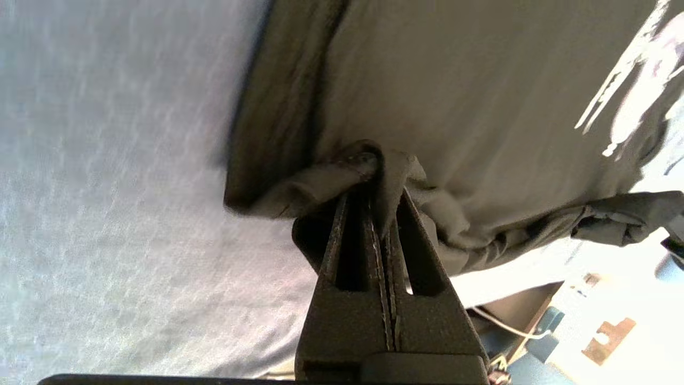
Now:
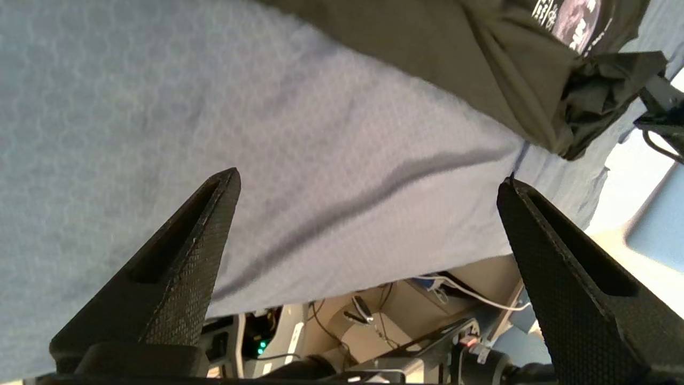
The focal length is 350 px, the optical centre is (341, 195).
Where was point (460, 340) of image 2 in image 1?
[489, 376]
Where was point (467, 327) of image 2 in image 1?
[495, 362]
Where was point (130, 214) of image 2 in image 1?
[202, 274]
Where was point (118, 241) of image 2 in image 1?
[183, 304]
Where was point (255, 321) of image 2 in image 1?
hidden
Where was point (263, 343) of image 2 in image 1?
hidden
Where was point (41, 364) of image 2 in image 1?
out of view
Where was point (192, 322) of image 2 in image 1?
on the gripper
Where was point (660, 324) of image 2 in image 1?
on the gripper
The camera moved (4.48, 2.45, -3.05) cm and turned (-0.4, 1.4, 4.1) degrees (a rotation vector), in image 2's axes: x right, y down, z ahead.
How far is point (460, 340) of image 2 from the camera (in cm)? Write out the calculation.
In image 1: (489, 376)
Lens distortion: small
Corrected for the turn = (489, 376) rotated by (0.4, -1.4, -4.1) degrees = (491, 360)
Shift in x = 491 − 460 = 31 px
Pixels from centre = 491 − 341 = 150 px
Depth = (focal length × move right − pixels from centre × move ahead) / shift = (350 × 4.48 − 150 × (-3.05)) / 31 = (1568 − (-457.5)) / 31 = 2025.5 / 31 = 65.3 cm
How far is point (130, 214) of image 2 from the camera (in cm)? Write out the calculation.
In image 1: (202, 274)
Lens distortion: small
Corrected for the turn = (202, 274) rotated by (0.4, -1.4, -4.1) degrees = (198, 282)
Shift in x = 198 − 130 = 68 px
Pixels from centre = 198 − 341 = -143 px
Depth = (focal length × move right − pixels from centre × move ahead) / shift = (350 × 4.48 − (-143) × (-3.05)) / 68 = (1568 − 436.15) / 68 = 1131.85 / 68 = 16.6 cm
